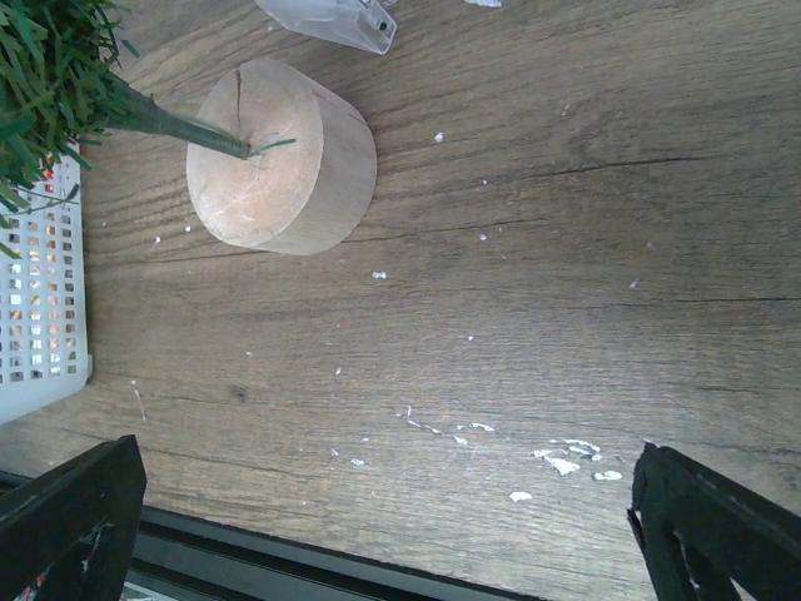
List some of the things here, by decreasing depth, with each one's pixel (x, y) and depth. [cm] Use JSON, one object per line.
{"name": "white plastic basket", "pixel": [45, 358], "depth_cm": 34.8}
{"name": "artificial tree with wooden base", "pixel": [277, 160], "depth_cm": 23.5}
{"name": "white paint flake", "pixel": [563, 467], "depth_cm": 22.1}

